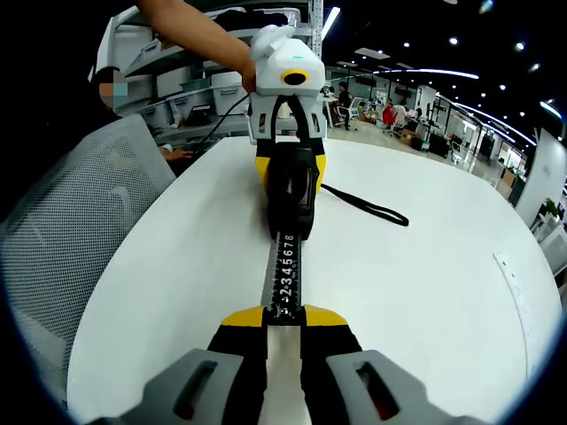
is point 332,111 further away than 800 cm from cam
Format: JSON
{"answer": false}
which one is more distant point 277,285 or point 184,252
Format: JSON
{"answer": "point 184,252"}
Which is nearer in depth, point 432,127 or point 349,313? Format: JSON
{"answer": "point 349,313"}
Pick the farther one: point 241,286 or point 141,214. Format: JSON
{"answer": "point 141,214"}
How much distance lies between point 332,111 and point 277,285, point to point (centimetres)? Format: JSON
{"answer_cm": 438.7}
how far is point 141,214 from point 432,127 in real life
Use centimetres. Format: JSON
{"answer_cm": 509.3}
